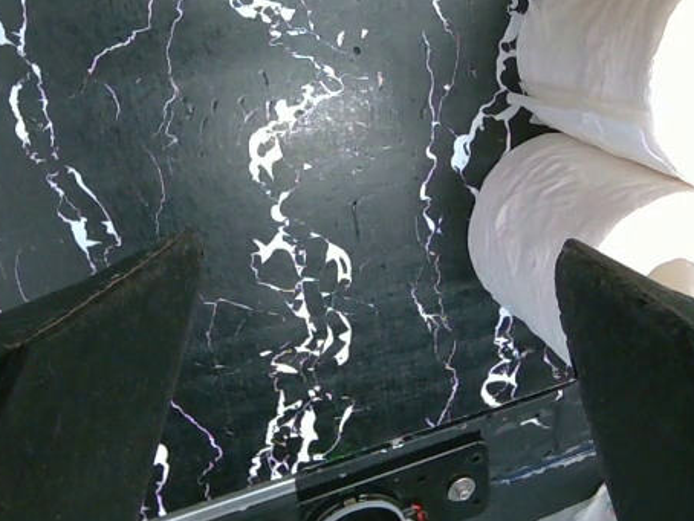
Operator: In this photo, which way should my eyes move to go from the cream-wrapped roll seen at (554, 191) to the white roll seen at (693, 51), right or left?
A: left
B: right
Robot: B
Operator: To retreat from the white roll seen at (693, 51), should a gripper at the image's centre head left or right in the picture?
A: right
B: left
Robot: B
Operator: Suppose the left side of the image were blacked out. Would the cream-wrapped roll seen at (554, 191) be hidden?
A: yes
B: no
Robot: B
